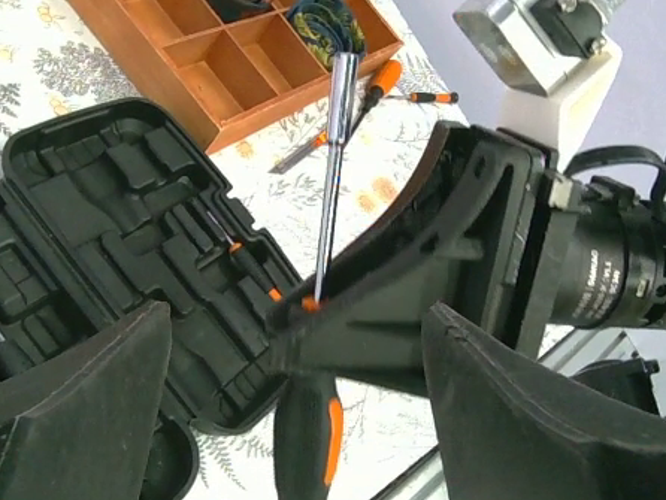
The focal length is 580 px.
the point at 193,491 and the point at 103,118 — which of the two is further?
the point at 103,118

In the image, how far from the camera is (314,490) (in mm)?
247

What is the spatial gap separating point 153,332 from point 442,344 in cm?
6.6

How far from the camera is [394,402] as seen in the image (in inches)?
20.22

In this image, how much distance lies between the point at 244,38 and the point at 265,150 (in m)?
0.119

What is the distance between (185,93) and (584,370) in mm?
420

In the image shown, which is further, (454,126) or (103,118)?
(103,118)

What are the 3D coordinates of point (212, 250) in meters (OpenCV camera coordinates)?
(-0.093, 0.000, 0.446)

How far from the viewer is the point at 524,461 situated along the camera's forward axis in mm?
83

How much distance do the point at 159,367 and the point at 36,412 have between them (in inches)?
2.38

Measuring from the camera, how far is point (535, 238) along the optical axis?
212mm

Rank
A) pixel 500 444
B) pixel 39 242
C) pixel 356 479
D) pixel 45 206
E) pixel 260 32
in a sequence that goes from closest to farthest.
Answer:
pixel 500 444, pixel 39 242, pixel 45 206, pixel 356 479, pixel 260 32

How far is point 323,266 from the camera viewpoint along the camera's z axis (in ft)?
0.800

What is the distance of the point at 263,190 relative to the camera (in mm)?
532

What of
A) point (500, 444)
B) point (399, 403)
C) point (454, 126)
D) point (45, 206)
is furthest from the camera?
point (399, 403)

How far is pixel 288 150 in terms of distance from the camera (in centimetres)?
57.6

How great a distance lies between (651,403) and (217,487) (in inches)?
13.67

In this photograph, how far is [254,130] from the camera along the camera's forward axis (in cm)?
54.8

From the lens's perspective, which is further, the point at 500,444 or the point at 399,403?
the point at 399,403

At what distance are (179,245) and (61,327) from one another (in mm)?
100

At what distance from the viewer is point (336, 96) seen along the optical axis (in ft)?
0.724

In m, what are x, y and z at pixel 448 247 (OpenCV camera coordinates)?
(0.041, -0.001, 0.209)

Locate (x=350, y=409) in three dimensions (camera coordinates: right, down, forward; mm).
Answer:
(14, 132, 481)
